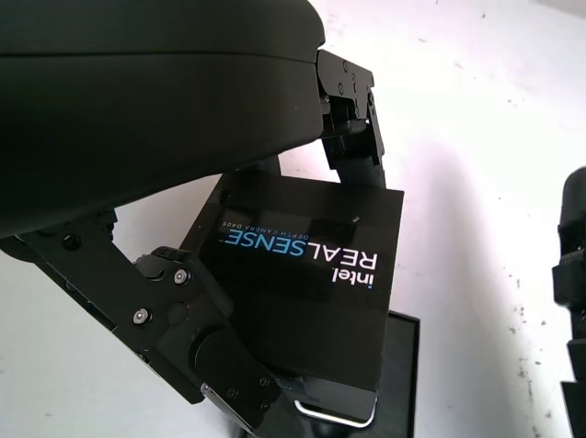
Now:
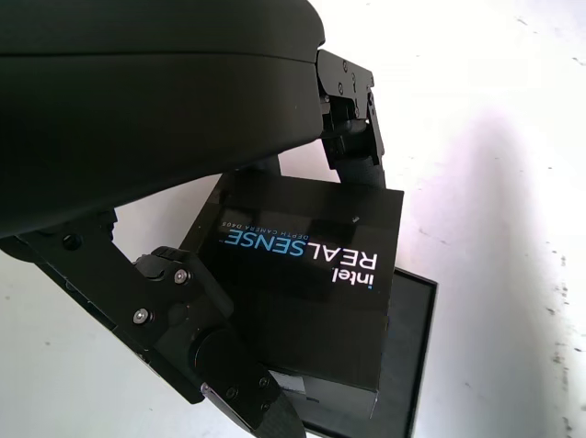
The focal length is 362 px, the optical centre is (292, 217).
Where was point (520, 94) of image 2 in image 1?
[468, 133]
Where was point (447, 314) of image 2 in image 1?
[425, 342]
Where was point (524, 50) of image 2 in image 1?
[467, 94]
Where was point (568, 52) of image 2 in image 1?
[502, 95]
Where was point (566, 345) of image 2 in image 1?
[528, 360]
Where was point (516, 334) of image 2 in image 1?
[486, 354]
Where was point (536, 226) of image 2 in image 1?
[493, 253]
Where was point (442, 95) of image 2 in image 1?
[402, 137]
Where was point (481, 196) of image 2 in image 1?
[444, 229]
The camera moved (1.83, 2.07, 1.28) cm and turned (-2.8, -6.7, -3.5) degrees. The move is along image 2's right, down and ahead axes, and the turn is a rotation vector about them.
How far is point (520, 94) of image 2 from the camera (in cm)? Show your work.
Match in image 1: (468, 133)
Lens distortion: small
With the camera's turn undone = (468, 133) rotated by (2.8, 6.7, 3.5) degrees = (532, 121)
Shift in y = 121 − 94 = 27 px
Pixels from centre = 121 − 217 = -96 px
Depth = (focal length × move down − pixels from centre × move ahead) ÷ shift = (362 × 2.07 − (-96) × 1.28) ÷ 27 = (749.34 − (-122.88)) ÷ 27 = 872.22 ÷ 27 = 32.3 cm
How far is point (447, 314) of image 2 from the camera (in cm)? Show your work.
Match in image 1: (425, 342)
Lens distortion: small
With the camera's turn undone = (425, 342) rotated by (2.8, 6.7, 3.5) degrees = (465, 338)
Shift in y = 338 − 314 = 24 px
Pixels from centre = 338 − 217 = 121 px
Depth = (focal length × move down − pixels from centre × move ahead) ÷ shift = (362 × 2.07 − 121 × 1.28) ÷ 24 = (749.34 − 154.88) ÷ 24 = 594.46 ÷ 24 = 24.8 cm
